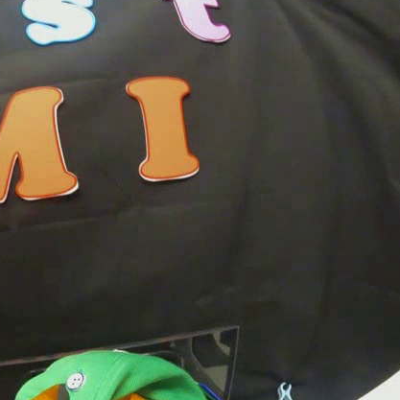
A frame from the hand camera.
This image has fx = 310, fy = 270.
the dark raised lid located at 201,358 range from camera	14 inches
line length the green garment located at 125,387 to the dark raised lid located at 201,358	12 inches
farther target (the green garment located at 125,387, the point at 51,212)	the point at 51,212
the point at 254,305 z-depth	37 inches
